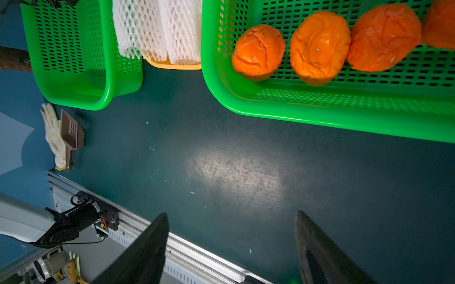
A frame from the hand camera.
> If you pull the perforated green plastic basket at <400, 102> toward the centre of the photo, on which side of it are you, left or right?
Left.
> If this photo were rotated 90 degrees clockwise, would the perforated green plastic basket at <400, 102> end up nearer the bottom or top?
Bottom.
